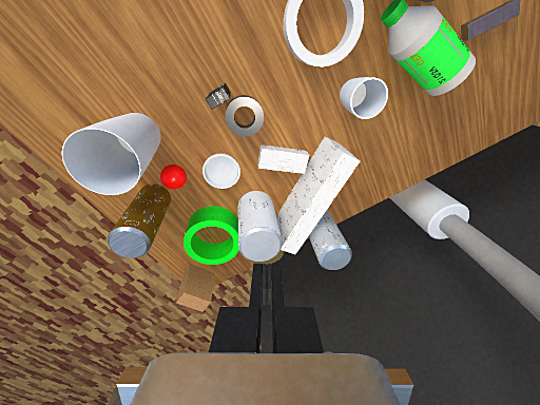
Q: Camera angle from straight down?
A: 31 degrees.
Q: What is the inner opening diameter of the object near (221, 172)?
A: 0.057 metres.
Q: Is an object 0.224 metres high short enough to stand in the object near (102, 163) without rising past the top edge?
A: No.
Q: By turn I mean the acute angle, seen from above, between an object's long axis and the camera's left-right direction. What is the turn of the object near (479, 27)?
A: 25 degrees.
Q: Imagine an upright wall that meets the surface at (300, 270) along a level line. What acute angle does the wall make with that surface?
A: 0 degrees.
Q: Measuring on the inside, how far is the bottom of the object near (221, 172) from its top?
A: 0.010 metres.
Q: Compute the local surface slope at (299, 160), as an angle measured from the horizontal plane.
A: 0 degrees.
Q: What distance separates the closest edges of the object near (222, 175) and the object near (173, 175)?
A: 0.026 metres.
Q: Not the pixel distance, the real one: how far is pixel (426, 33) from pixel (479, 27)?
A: 0.124 metres.
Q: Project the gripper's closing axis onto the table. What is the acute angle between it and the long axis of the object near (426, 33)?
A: 34 degrees.
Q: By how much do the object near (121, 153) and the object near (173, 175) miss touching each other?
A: 0.026 metres.
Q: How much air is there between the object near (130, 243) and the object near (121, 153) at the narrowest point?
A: 0.044 metres.
